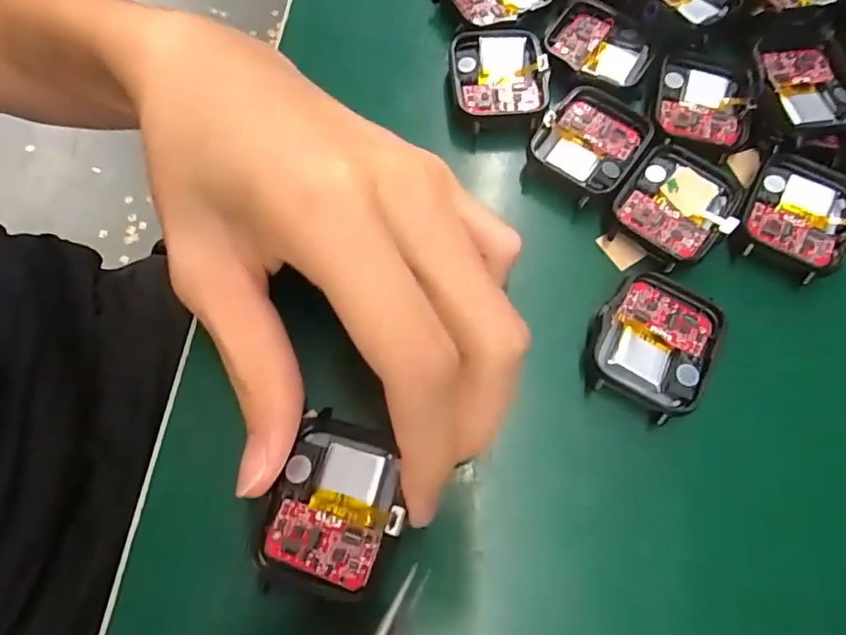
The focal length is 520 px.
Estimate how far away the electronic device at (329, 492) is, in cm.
14.0
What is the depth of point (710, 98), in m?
0.199
